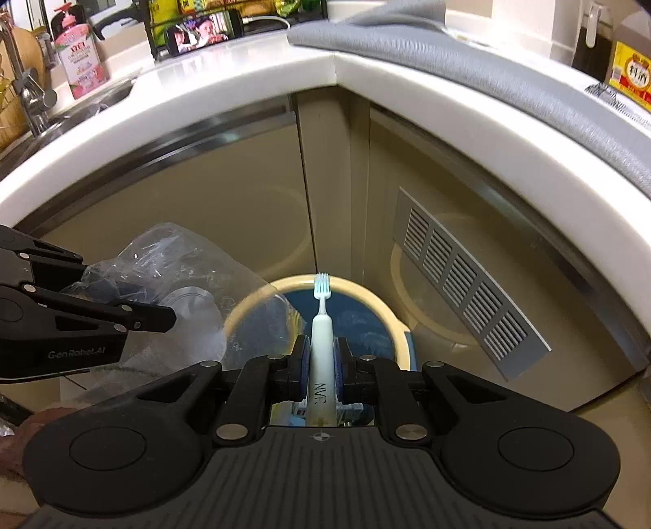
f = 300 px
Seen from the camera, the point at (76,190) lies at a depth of 24 cm.
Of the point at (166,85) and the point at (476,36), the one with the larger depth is the point at (476,36).
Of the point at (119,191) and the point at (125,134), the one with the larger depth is the point at (119,191).
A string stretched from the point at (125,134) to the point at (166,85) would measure 9 cm.
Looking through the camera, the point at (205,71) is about 28 cm away.
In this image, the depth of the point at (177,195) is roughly 32 cm.
